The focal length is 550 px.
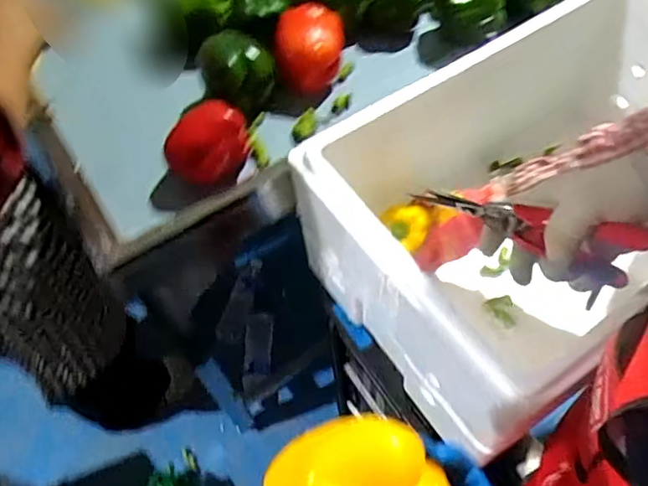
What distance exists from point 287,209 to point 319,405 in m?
0.72

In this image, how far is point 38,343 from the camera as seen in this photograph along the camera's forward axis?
74.9 centimetres

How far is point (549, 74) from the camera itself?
0.72 meters

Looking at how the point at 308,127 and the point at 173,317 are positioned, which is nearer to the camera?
the point at 308,127

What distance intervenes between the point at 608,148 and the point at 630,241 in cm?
19.8

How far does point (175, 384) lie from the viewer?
1.31 m

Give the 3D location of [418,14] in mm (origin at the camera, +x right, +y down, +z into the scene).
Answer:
(127, -307, 742)

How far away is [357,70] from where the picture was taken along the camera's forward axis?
28.66 inches

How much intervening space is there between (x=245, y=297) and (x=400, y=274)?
0.84 m

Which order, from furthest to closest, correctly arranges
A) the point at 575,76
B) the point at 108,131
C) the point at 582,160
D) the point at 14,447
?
the point at 14,447, the point at 108,131, the point at 575,76, the point at 582,160

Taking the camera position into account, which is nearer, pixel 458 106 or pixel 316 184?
pixel 316 184

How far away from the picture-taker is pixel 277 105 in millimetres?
689

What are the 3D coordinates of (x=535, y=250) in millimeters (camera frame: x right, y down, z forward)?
(173, 6, 450)

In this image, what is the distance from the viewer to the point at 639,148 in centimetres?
51.9

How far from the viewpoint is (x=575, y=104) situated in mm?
785

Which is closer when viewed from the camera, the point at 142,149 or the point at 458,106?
the point at 458,106

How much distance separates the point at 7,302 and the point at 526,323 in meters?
0.63

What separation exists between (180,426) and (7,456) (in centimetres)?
37.9

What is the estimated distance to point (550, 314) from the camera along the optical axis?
0.68 meters

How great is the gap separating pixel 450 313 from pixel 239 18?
0.44 m

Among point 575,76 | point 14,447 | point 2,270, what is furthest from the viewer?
point 14,447

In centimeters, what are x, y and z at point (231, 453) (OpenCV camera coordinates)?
(-20.2, 45.9, 120.0)

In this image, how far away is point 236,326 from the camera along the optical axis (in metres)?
1.31
